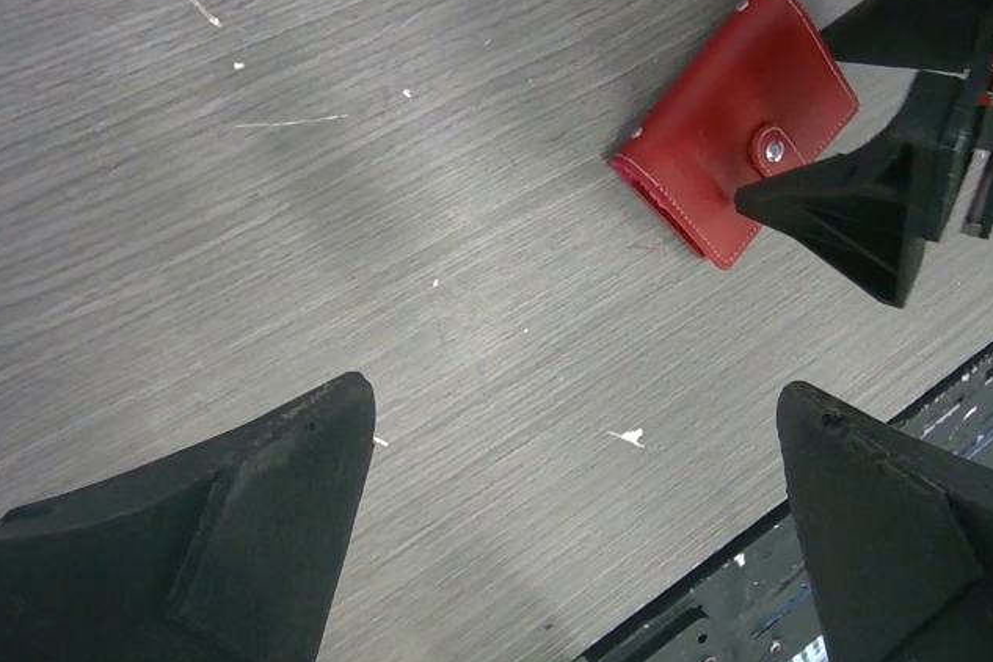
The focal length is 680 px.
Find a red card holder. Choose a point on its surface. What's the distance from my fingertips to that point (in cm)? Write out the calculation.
Where the fingertips would meet: at (571, 388), depth ~ 14.9 cm
Red card holder: at (756, 107), depth ~ 29.4 cm
Forward = object depth - fingertip depth = 29.4 - 14.9 = 14.5 cm
Right of the fingertips ~ 7.8 cm
Down from the fingertips ~ -10.5 cm
Straight-line distance = sqrt(forward**2 + right**2 + down**2) = sqrt(14.5**2 + 7.8**2 + (-10.5)**2) = 19.5 cm
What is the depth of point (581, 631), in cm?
35.2
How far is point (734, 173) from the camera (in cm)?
30.0
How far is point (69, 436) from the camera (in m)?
0.23
